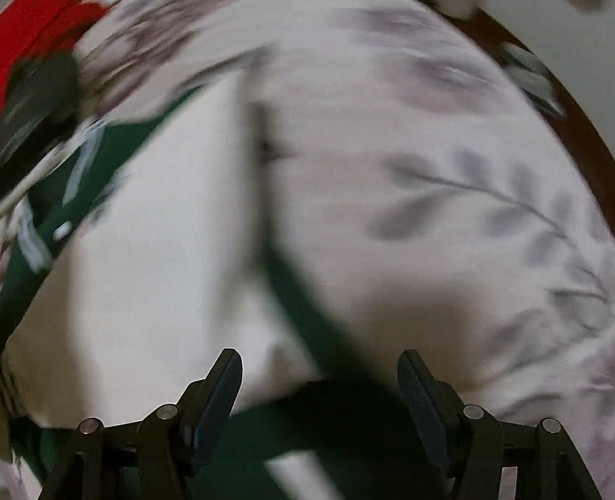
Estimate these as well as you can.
depth to the surface at (89,275)	183 millimetres
camera-nearest of the surface at (427,388) and the surface at (133,343)	The surface at (427,388)
the surface at (265,490) distance from lens	128 millimetres
foreground pick, the surface at (499,434) vs the surface at (383,465)	The surface at (499,434)
